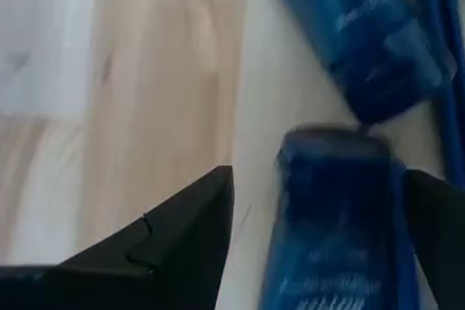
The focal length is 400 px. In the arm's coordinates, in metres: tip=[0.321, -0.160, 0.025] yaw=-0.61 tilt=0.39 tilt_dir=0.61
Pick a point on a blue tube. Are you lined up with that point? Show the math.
Blue tube: at (336, 235)
Where the gripper would land: (320, 184)
Error right in the image ~ 0.002 m
Error up in the image ~ -0.012 m
Image right, in the arm's axes = (cos(yaw), sin(yaw)) = (cos(-0.61), sin(-0.61)) = (0.820, -0.573)
Image up, in the arm's axes = (-sin(yaw), cos(yaw)) = (0.573, 0.820)
Move = error right * image right + error up * image up = 0.002 * (0.820, -0.573) + (-0.012) * (0.573, 0.820) = (-0.005, -0.011) m
Goal = tip + move = (0.321, -0.160) + (-0.005, -0.011) = (0.316, -0.171) m
Length of the move = sqrt((-0.005)**2 + (-0.011)**2) = 0.012 m
Lined up (within 0.02 m)? 0.012 < 0.02, so yes
